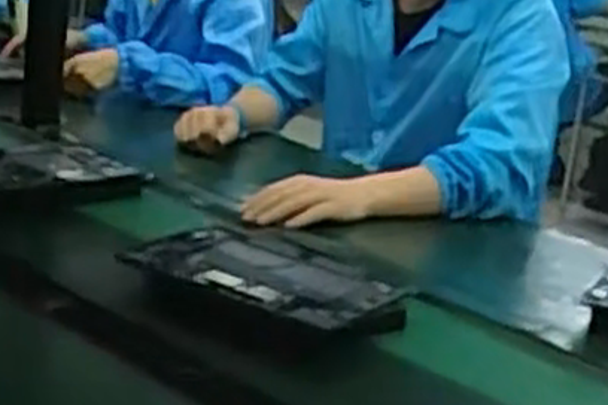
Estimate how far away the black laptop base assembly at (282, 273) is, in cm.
133.6
